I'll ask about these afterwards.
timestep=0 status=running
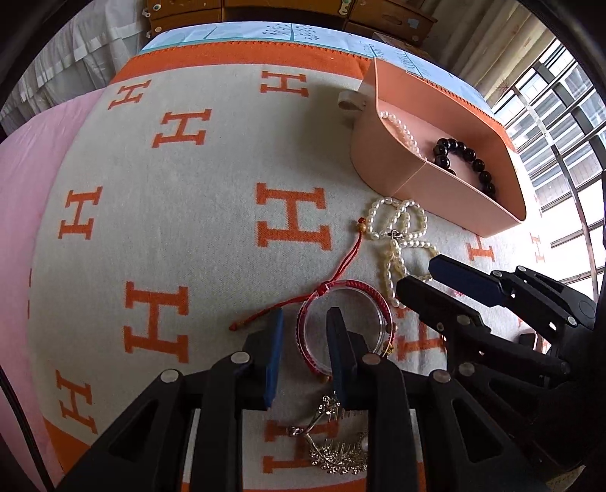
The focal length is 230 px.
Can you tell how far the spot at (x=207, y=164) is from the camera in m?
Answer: Roughly 0.14 metres
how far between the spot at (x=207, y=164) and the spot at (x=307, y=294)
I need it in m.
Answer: Roughly 0.11 metres
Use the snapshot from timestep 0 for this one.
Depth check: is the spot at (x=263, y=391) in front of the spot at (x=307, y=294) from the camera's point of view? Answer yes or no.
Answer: Yes
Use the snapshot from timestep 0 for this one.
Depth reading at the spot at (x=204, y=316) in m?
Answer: Roughly 0.12 metres
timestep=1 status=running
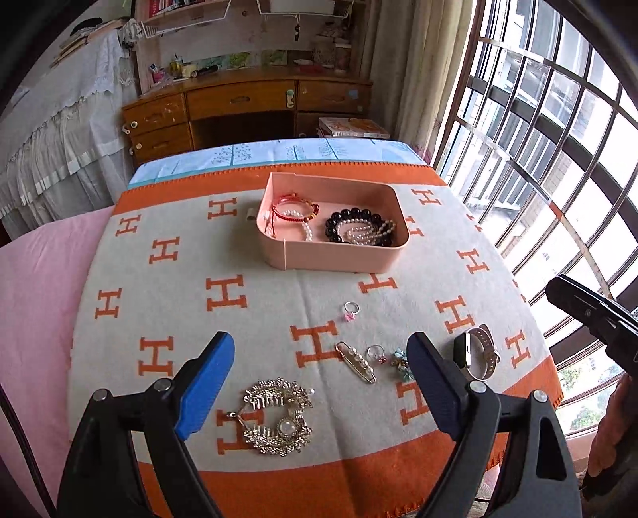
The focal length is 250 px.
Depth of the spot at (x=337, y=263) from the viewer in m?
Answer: Roughly 0.28 metres
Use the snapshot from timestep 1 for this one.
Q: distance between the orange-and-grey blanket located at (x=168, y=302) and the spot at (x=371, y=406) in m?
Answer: Roughly 0.24 metres
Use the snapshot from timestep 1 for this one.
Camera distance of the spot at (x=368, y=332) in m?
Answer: Roughly 0.25 metres
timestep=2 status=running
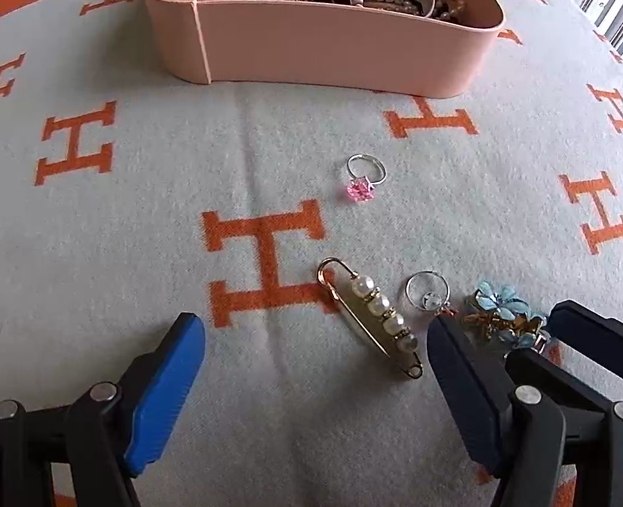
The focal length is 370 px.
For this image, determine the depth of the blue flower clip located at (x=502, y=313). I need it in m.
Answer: Roughly 0.12 metres
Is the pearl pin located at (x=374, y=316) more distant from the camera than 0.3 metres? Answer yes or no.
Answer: No
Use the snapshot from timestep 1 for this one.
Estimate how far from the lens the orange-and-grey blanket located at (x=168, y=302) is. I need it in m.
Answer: Roughly 0.24 metres
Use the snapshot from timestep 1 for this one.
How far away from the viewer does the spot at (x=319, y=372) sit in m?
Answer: Roughly 0.22 metres
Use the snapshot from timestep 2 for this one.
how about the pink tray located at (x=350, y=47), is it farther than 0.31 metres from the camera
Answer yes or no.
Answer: No
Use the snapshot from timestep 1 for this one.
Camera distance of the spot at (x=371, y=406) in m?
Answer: Roughly 0.20 metres
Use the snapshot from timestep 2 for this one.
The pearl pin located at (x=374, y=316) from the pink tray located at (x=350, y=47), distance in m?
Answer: Roughly 0.11 metres
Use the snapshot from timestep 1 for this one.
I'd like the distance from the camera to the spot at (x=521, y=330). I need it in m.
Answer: Roughly 0.25 metres
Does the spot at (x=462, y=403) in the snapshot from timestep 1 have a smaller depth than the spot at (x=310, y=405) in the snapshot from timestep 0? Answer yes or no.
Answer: Yes
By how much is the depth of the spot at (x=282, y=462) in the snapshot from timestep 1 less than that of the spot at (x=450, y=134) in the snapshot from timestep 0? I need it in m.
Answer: 0.04 metres
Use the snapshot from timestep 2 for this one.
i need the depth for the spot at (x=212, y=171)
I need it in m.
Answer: Roughly 0.14 metres
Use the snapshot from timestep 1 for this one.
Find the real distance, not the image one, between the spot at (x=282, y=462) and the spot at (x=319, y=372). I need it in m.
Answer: Roughly 0.10 metres
